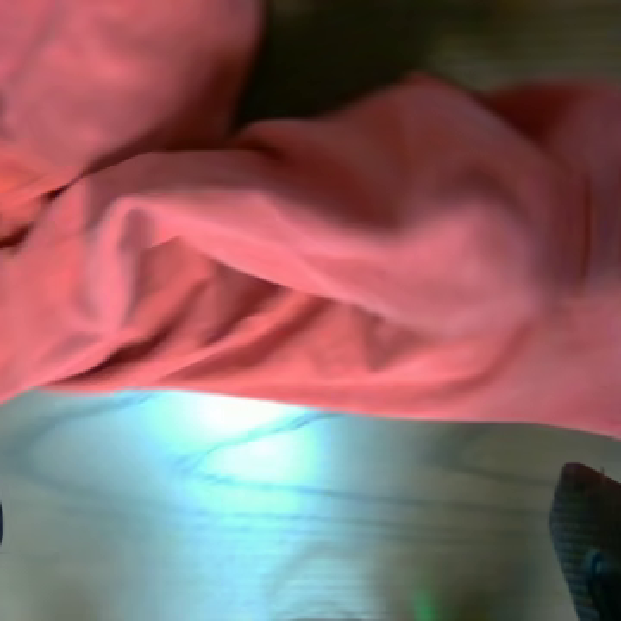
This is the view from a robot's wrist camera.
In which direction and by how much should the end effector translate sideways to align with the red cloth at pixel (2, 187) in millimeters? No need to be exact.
Left 121 millimeters
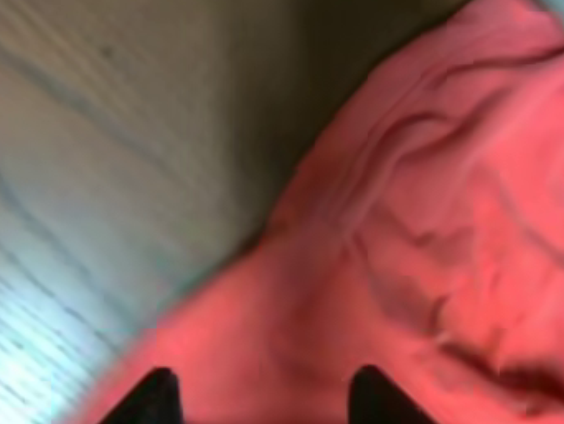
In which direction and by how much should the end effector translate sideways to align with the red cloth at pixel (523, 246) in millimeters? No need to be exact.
Right 151 millimeters
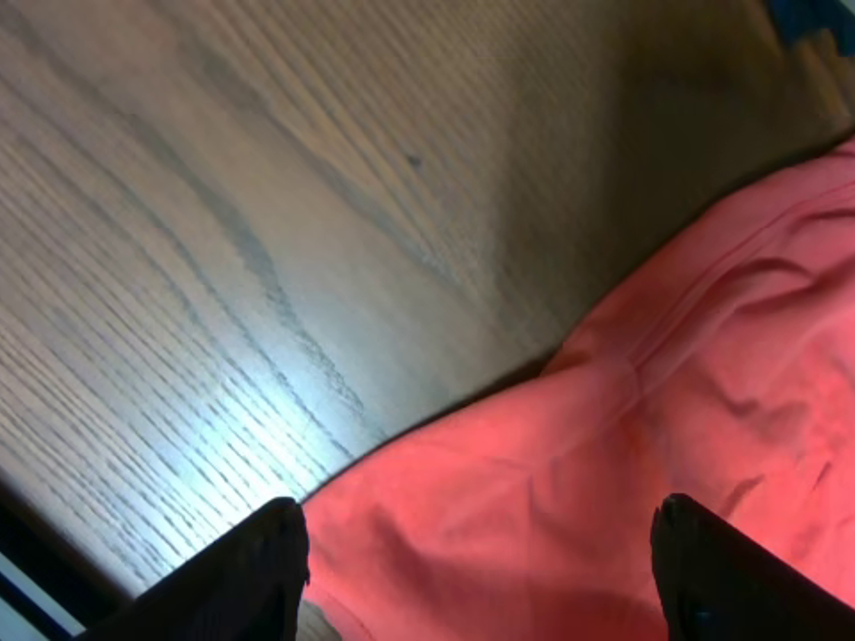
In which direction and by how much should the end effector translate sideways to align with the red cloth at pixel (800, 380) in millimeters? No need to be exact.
Right 152 millimeters
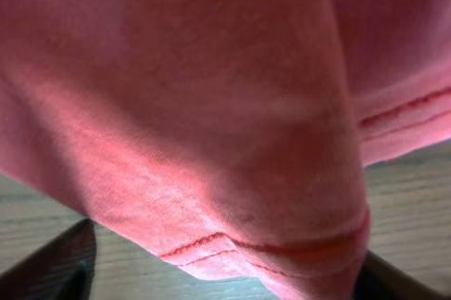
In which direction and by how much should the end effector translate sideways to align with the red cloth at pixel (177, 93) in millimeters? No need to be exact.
Left 4 millimeters
